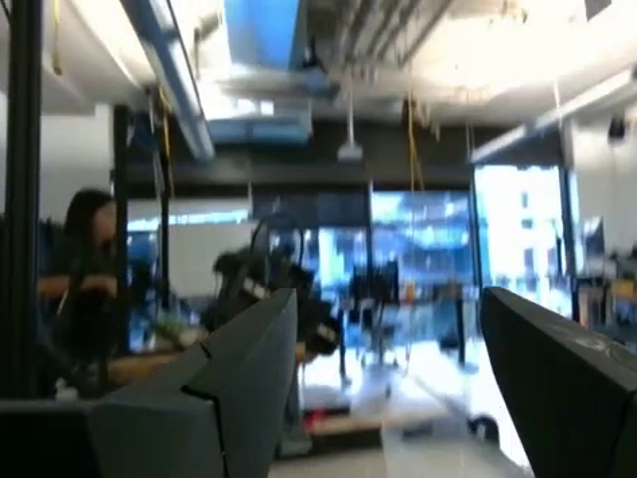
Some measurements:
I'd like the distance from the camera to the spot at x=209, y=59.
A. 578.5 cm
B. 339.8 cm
B.
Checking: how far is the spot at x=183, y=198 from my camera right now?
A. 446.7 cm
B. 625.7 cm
A.
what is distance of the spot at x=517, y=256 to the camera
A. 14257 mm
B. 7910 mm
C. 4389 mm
C.
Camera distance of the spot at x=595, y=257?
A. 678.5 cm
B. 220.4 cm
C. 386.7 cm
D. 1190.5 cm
C.
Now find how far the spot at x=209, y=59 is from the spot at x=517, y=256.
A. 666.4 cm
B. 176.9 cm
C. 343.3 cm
C.
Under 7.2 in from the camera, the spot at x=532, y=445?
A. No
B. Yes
B.
